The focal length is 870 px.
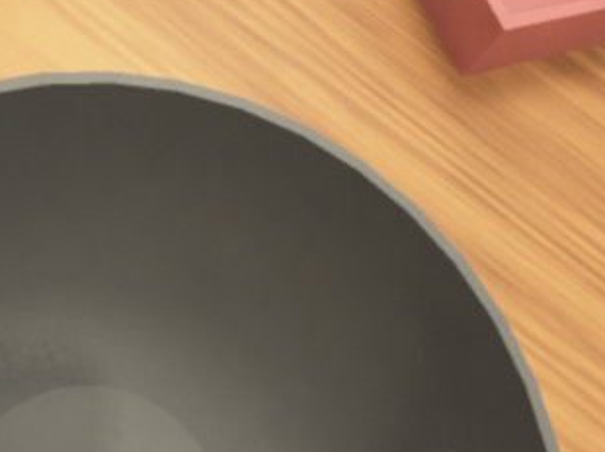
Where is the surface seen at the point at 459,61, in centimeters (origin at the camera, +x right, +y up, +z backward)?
(5.4, 5.8, -31.8)

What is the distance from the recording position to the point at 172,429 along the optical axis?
8.85 inches

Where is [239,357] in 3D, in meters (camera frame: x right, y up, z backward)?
(-0.017, -0.035, -0.229)

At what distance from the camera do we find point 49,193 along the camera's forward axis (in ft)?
0.666

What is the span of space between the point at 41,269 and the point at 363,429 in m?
0.090

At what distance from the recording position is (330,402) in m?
0.223

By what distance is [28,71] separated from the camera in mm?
259

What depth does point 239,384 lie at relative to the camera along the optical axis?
229 millimetres

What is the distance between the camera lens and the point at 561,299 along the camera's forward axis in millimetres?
293

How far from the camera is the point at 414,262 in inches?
7.93

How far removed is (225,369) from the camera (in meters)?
0.230
